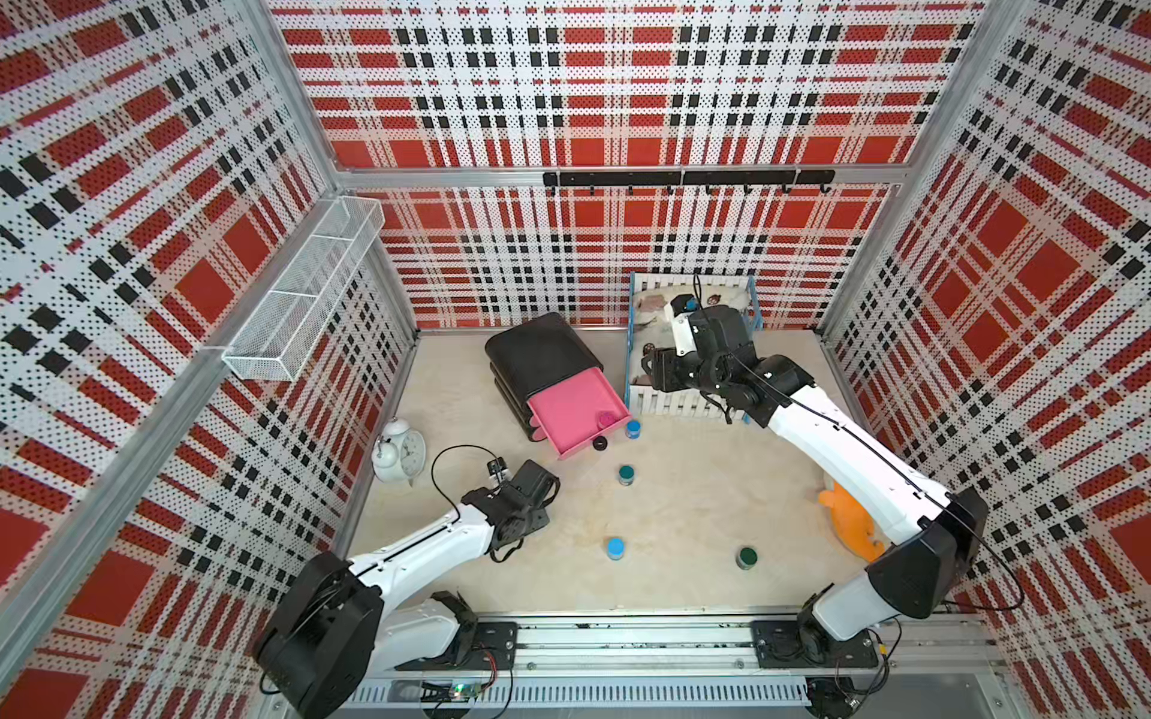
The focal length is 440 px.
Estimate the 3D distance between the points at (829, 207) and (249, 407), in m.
1.203
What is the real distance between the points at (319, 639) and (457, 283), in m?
0.926
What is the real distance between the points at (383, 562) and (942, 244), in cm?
108.3
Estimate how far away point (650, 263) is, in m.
1.130
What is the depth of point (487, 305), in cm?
125.0
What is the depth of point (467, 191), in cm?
96.4
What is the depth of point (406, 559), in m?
0.486
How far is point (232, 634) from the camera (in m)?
0.671
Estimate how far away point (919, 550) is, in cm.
40.9
